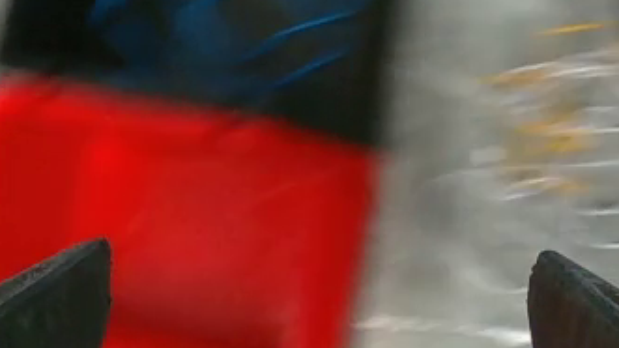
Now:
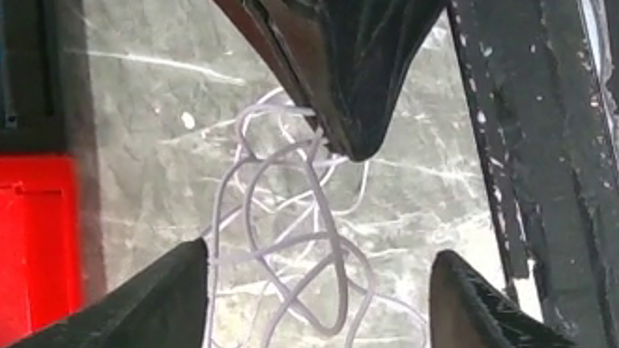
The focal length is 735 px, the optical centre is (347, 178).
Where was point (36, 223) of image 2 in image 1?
[331, 209]
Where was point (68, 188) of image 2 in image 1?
[364, 185]
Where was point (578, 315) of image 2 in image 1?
out of view
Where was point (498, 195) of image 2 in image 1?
out of view
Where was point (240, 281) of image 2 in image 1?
[492, 321]
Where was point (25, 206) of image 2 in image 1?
[327, 191]
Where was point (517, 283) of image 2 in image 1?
out of view
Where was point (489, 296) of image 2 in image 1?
on the gripper
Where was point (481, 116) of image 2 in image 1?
out of view
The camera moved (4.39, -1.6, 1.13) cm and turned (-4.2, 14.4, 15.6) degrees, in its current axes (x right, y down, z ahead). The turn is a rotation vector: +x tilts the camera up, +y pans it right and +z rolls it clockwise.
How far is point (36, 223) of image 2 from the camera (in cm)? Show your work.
Match in image 1: (331, 209)
Lens distortion: small
With the camera's turn undone = (331, 209) rotated by (4.2, -14.4, -15.6) degrees = (145, 185)
Shift in x = 145 - 36 = 109 px
Pixels from centre = 145 - 347 = -202 px
Depth = (focal length · move right - pixels from centre · move ahead) / shift = (735 · 4.39 - (-202) · 1.13) / 109 = (3226.65 - (-228.26)) / 109 = 3454.91 / 109 = 31.7 cm
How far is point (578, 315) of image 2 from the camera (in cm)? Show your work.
Match in image 1: out of view, so can't triangulate
Depth ≈ 35.6 cm
